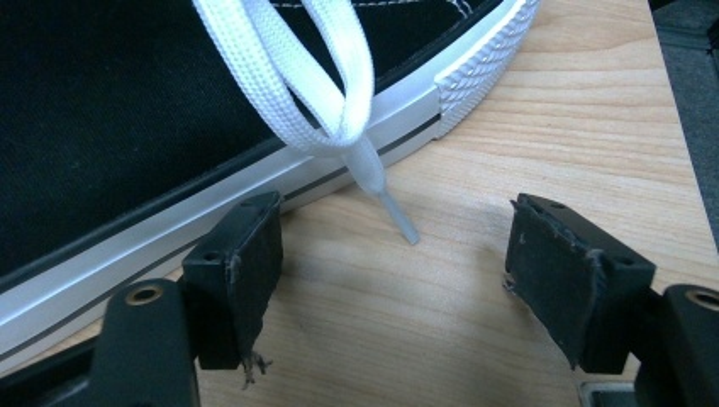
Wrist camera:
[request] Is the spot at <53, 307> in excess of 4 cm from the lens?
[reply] yes
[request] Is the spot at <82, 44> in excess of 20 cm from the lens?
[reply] no
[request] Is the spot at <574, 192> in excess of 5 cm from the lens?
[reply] yes
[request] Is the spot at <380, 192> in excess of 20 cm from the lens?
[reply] no
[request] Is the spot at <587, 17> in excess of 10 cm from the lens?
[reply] yes
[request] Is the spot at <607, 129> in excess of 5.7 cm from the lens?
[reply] yes
